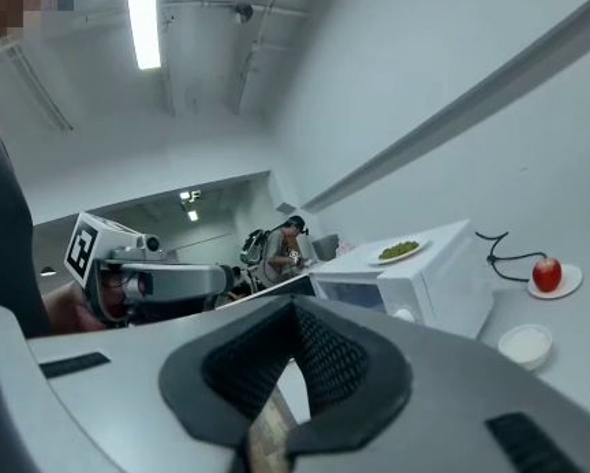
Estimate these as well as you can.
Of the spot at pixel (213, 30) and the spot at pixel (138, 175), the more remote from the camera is the spot at pixel (138, 175).
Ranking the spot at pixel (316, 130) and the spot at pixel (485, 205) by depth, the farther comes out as the spot at pixel (316, 130).
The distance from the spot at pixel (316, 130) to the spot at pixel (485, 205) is 1.6 metres.
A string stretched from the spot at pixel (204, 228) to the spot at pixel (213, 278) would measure 5.3 metres.
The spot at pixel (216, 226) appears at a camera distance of 5.1 metres.
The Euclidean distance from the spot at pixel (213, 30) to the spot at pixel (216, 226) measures 4.3 metres.
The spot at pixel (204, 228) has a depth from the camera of 5.0 metres.
